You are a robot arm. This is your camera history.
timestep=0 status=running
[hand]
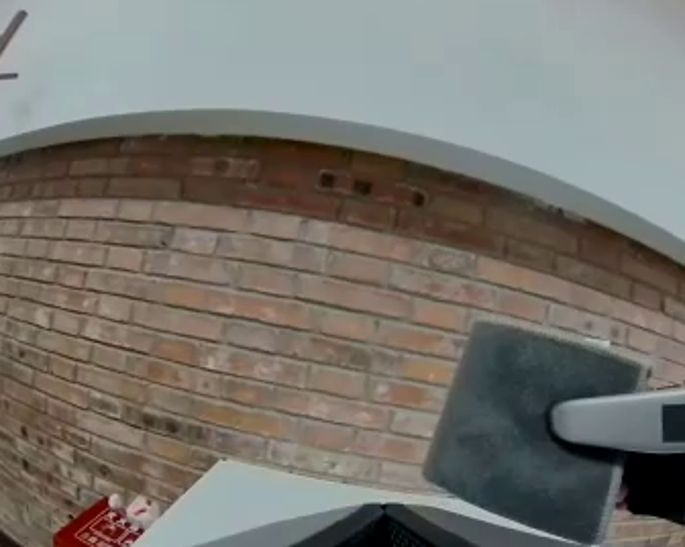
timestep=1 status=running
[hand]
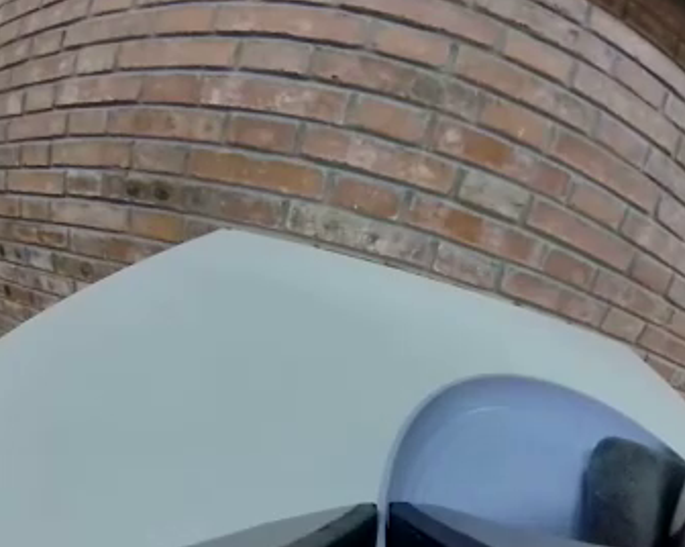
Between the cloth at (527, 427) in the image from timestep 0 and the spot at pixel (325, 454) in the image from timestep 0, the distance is fifty-four centimetres.
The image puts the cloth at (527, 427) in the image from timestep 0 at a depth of fourteen centimetres.
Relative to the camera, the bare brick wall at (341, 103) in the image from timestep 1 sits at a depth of forty-six centimetres.
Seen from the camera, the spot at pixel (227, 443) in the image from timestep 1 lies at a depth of fourteen centimetres.
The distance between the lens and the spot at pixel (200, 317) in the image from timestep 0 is sixty-four centimetres.
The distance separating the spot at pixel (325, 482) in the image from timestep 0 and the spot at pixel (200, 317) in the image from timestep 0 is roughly forty-four centimetres.
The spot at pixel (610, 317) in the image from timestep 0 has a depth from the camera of fifty-eight centimetres.
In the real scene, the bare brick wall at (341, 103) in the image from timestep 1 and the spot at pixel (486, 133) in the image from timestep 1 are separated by twenty-two centimetres, point to point.
